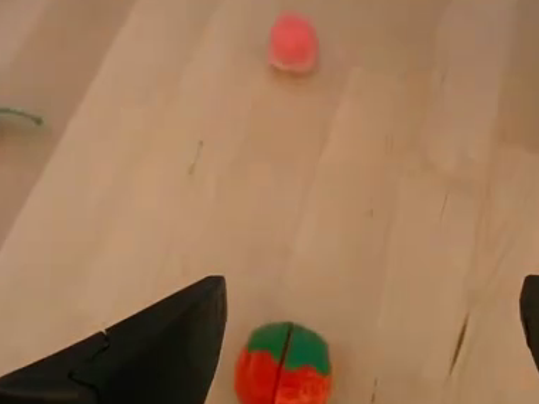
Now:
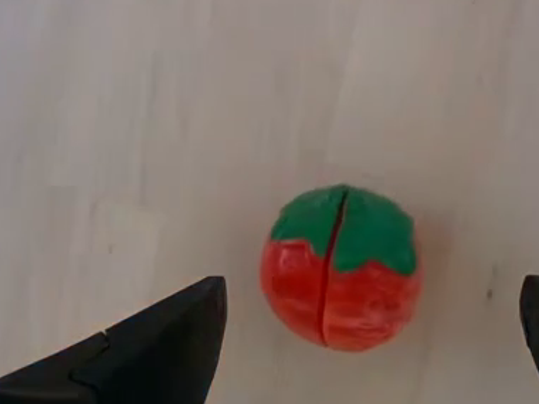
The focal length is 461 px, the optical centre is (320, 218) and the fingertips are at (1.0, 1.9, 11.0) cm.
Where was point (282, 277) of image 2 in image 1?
[251, 374]
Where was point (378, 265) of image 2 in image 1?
[309, 367]
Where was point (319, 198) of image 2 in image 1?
[279, 329]
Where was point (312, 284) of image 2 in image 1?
[270, 378]
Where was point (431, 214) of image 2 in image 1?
[338, 347]
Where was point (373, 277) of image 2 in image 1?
[306, 373]
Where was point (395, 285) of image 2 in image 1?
[318, 380]
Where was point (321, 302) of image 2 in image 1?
[274, 391]
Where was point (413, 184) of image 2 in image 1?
[330, 327]
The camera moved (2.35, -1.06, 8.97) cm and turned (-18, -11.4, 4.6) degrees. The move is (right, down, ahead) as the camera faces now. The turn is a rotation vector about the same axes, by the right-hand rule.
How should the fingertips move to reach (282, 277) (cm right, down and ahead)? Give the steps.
Match in image 1: (251, 374)
Lens distortion: small
Without the rotation = (251, 374) rotated by (18, 11.4, -4.6) degrees = (351, 224)
Disparity in x = 351 - 282 = 69 px
Pixels from centre = 351 - 320 = 31 px
Depth = (focal length × move right - pixels from centre × move ahead) / disparity = (461 × 2.35 - 31 × 8.97) / 69 = (1083.35 - 278.07) / 69 = 805.28 / 69 = 11.7 cm
Right of the camera = (x - centre x) × depth / focal length = (282 - 320) × 11.7 / 461 = -1.0 cm
Down from the camera = (y - centre y) × depth / focal length = (277 - 218) × 11.7 / 461 = 1.5 cm
From the fingertips = (right, down, depth) - fingertips = (-1.0, 1.5, 11.7) - (1.0, 1.9, 11.0) = (-2.0, -0.4, 0.7) cm
Between the fingers? maybe
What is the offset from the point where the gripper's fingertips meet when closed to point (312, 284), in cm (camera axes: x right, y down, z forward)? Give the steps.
Match in image 1: (270, 378)
Lens distortion: small
Without the rotation = (270, 378) rotated by (18, 11.4, -4.6) degrees = (370, 227)
Disparity in x = 370 - 312 = 58 px
Pixels from centre = 370 - 320 = 50 px
Depth = (focal length × move right - pixels from centre × move ahead) / disparity = (461 × 2.35 - 50 × 8.97) / 58 = (1083.35 - 448.5) / 58 = 634.85 / 58 = 10.9 cm
Right of the camera = (x - centre x) × depth / focal length = (312 - 320) × 10.9 / 461 = -0.2 cm
Down from the camera = (y - centre y) × depth / focal length = (284 - 218) × 10.9 / 461 = 1.6 cm
From the fingertips = (right, down, depth) - fingertips = (-0.2, 1.6, 10.9) - (1.0, 1.9, 11.0) = (-1.2, -0.3, -0.1) cm
Between the fingers? yes
